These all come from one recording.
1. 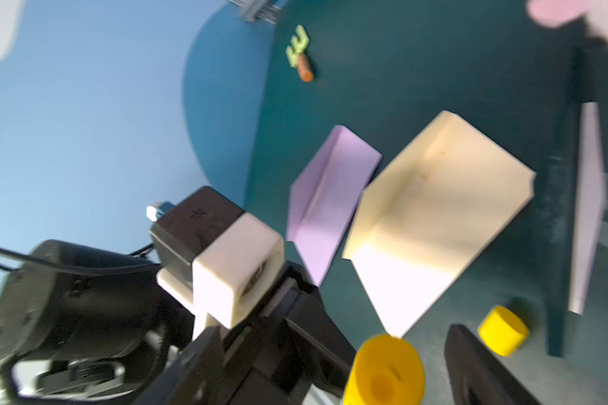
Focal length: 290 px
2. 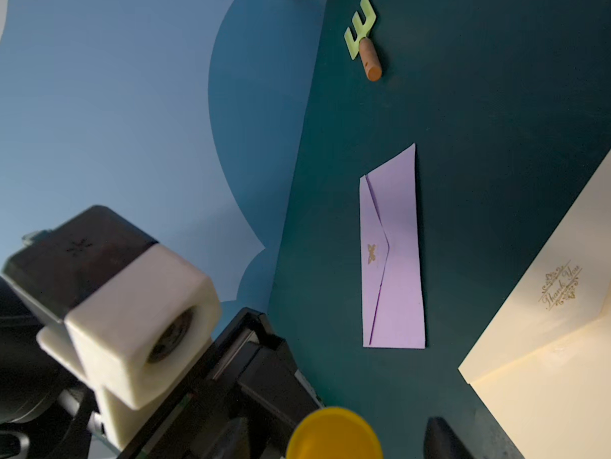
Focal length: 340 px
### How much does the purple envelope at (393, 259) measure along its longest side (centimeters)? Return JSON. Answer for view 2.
{"value_cm": 21.9}

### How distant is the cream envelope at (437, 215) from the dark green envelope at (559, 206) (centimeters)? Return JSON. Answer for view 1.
{"value_cm": 10.7}

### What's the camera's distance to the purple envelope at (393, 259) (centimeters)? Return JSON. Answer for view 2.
{"value_cm": 40.8}

